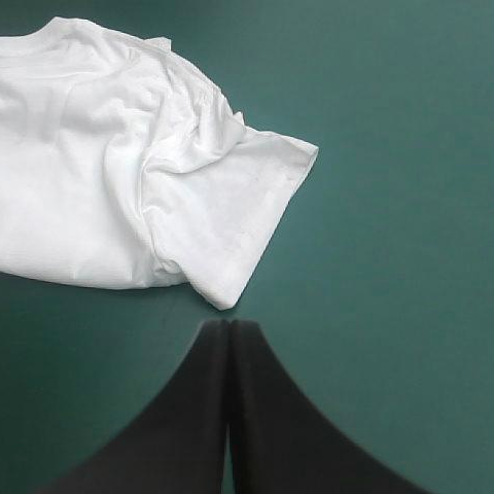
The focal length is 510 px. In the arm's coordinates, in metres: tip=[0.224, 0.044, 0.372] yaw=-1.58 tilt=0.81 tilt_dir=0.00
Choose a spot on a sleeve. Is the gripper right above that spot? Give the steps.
Sleeve: pixel (216, 198)
Spot straight below the gripper: (222, 431)
Offset right in the image ≈ -0.010 m
Offset up in the image ≈ 0.198 m
Image right, in the arm's axes = (cos(yaw), sin(yaw)) = (cos(-1.58), sin(-1.58)) = (-0.009, -1.000)
Image up, in the arm's axes = (-sin(yaw), cos(yaw)) = (1.000, -0.009)
Move = offset right × image right + offset up × image up = -0.010 × (-0.009, -1.000) + 0.198 × (1.000, -0.009) = (0.198, 0.008) m
Target = tip + move = (0.224, 0.044) + (0.198, 0.008) = (0.422, 0.052) m
Length of the move = √(0.198² + 0.008²) = 0.198 m
Lined up (within 0.02 m)? 0.198 ≥ 0.02, so no
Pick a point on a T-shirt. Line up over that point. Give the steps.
T-shirt: pixel (67, 153)
Spot straight below the gripper: (222, 431)
Offset right in the image ≈ -0.152 m
Offset up in the image ≈ 0.241 m
Image right, in the arm's axes = (cos(yaw), sin(yaw)) = (cos(-1.58), sin(-1.58)) = (-0.009, -1.000)
Image up, in the arm's axes = (-sin(yaw), cos(yaw)) = (1.000, -0.009)
Move = offset right × image right + offset up × image up = -0.152 × (-0.009, -1.000) + 0.241 × (1.000, -0.009) = (0.242, 0.150) m
Target = tip + move = (0.224, 0.044) + (0.242, 0.150) = (0.466, 0.194) m
Length of the move = √(0.242² + 0.150²) = 0.285 m
Lined up to begin with (within 0.02 m)? 0.285 ≥ 0.02, so no
